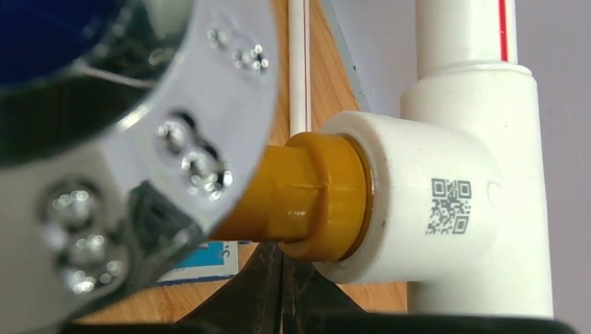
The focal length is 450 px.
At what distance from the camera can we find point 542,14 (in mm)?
445

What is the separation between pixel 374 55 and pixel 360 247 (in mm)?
557

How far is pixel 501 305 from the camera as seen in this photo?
3.81 inches

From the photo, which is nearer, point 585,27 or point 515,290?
point 515,290

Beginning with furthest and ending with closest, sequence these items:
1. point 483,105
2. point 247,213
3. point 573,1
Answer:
point 573,1 > point 483,105 > point 247,213

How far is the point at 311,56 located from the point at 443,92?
0.49 meters

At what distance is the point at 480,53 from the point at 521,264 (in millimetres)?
50

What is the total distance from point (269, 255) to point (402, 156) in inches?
2.01

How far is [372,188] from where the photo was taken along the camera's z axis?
8.7 cm

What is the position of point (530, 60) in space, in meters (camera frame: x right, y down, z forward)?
(0.240, -0.108, 0.467)

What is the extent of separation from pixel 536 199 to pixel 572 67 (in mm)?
412

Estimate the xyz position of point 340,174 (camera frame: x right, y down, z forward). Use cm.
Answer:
(0.9, 0.2, 8.6)

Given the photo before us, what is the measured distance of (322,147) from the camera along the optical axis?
0.290 feet

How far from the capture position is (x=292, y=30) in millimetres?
559

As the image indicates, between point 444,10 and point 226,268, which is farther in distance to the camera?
point 226,268

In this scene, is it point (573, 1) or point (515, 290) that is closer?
point (515, 290)

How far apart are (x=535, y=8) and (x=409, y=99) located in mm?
415

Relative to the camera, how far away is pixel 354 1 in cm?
60.7

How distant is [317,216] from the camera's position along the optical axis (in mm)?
86

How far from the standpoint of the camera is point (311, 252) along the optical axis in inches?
3.50

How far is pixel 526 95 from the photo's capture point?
10.9cm

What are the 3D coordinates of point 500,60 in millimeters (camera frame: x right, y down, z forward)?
(50, -26, 111)

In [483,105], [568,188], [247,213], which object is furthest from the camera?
[568,188]
